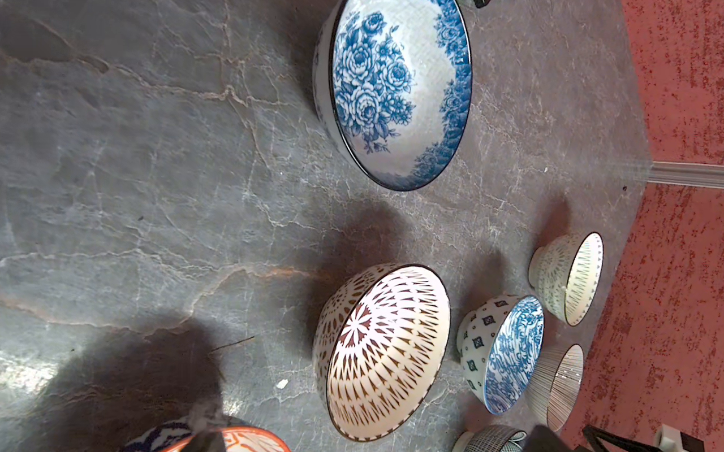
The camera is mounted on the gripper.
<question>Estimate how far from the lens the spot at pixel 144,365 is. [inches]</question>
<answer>8.0 in from the camera.</answer>
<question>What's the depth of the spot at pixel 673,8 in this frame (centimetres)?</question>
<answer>I'd say 54.2 cm.</answer>
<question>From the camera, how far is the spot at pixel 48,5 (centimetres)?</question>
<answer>Roughly 15.7 cm.</answer>
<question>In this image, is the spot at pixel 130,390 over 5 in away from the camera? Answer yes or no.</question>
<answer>yes</answer>
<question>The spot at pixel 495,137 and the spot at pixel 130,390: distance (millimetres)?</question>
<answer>Around 359 mm, point to point.</answer>
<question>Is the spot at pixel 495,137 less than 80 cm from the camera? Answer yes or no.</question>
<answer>yes</answer>
